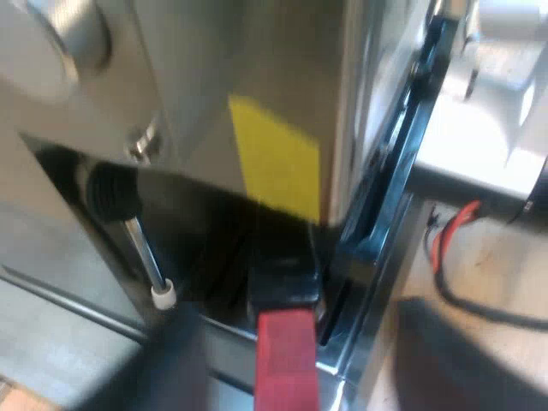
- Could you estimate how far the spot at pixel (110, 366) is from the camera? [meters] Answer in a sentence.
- Relative to the camera, the spot at pixel (110, 366) sits at a depth of 0.313 m.
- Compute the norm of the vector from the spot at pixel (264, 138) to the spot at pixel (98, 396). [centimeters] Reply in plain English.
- Straight-line distance, the spot at pixel (264, 138) to the spot at pixel (98, 396): 8.3 cm.
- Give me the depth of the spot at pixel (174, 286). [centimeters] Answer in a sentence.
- Relative to the camera, the spot at pixel (174, 286) sits at a depth of 32.4 cm.
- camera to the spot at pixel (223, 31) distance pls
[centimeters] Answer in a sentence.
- The estimated depth of the spot at pixel (223, 31) from the camera is 12.3 cm.
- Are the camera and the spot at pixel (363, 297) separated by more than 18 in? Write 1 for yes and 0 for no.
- 0
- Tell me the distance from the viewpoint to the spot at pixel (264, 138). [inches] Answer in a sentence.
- The spot at pixel (264, 138) sits 5.6 in from the camera.
